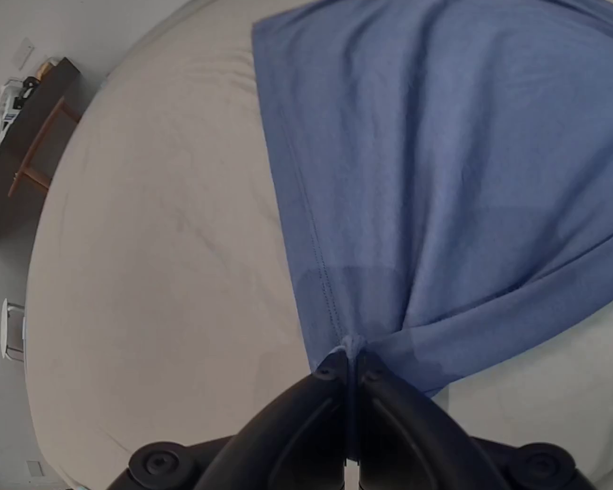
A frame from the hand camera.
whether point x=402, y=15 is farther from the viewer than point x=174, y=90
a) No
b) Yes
a) No
